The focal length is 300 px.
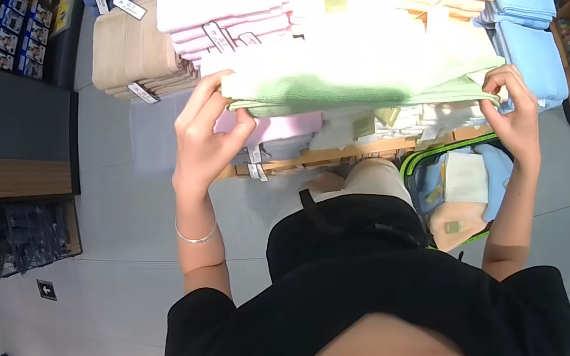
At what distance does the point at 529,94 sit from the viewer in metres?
0.247

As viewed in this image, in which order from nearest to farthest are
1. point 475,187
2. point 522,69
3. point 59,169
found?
point 522,69
point 475,187
point 59,169

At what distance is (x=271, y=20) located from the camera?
43.2 centimetres

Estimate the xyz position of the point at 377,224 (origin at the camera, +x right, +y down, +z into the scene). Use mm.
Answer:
(145, 73, 450)

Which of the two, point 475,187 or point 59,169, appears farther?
point 59,169

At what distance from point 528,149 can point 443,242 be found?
749 mm

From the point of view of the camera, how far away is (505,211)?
33.9cm

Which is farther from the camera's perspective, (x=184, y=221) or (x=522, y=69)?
(x=522, y=69)

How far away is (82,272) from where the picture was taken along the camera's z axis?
5.788 feet

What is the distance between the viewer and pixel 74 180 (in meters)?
1.686

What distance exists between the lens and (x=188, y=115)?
26.9 centimetres

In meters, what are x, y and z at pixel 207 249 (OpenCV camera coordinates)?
(-0.112, 0.104, 0.416)

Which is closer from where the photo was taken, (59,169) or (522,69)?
(522,69)

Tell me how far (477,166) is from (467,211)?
0.165 metres

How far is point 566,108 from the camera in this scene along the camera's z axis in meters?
1.183

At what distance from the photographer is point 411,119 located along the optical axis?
0.547 metres

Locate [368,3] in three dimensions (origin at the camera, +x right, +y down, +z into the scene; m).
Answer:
(0.134, -0.286, 0.414)

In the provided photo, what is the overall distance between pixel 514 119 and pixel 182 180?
1.264ft

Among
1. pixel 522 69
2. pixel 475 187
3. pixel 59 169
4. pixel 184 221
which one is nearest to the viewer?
pixel 184 221

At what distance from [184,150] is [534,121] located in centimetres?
39.1

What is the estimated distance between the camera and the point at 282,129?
501 millimetres

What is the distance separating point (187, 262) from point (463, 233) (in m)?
0.941

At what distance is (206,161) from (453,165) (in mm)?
920
